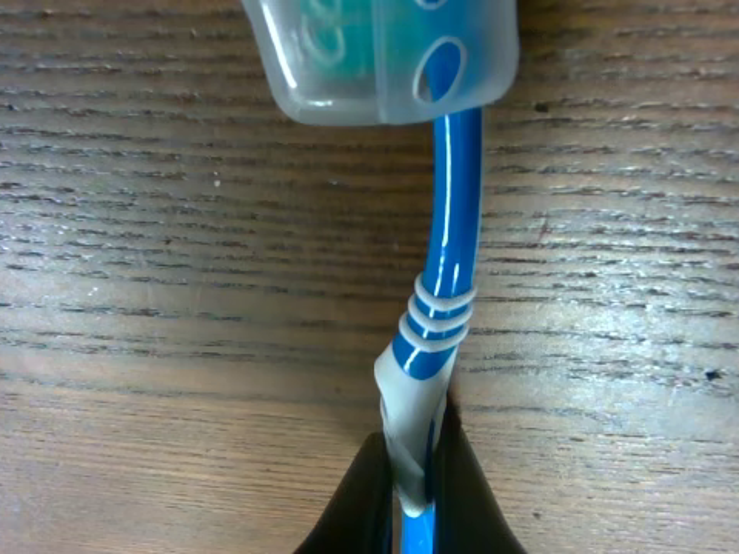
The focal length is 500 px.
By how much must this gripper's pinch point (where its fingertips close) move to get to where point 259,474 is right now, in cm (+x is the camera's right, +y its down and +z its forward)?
(-2.9, 0.9, 1.6)

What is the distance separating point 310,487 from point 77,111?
0.280 ft

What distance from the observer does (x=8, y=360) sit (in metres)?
0.100

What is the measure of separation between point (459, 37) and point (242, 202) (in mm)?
37

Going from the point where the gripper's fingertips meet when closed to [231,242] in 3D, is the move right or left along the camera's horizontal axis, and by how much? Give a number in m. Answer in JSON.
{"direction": "left", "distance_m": 0.025}

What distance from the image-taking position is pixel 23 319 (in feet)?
0.304

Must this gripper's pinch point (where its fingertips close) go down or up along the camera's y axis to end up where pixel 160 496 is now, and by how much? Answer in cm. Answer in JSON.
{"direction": "down", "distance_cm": 1.8}

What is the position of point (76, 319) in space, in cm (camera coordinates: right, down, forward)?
(-5.2, 0.7, 9.1)

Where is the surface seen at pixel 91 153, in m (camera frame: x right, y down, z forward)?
(-0.039, -0.017, 0.072)

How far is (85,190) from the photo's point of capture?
0.075 metres

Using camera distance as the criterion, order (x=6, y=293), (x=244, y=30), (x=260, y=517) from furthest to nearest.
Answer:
(x=260, y=517), (x=6, y=293), (x=244, y=30)

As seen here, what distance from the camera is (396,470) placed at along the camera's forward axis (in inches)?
3.45

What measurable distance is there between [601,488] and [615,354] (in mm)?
37

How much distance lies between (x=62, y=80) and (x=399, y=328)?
0.058 m

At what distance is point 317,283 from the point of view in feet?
0.257

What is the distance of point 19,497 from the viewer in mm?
132

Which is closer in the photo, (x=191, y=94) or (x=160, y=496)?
(x=191, y=94)

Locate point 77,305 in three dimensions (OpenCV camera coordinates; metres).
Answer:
(-0.050, 0.005, 0.089)

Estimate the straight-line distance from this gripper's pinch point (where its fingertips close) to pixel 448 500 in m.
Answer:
0.028

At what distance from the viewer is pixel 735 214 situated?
62mm

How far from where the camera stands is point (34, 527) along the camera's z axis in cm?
14.1

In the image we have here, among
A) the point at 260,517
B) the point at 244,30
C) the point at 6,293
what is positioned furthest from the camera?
the point at 260,517

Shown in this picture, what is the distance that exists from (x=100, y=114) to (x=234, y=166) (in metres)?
0.019

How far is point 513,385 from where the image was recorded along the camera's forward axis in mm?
85

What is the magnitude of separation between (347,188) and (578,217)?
0.103ft

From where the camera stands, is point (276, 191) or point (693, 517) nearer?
point (276, 191)
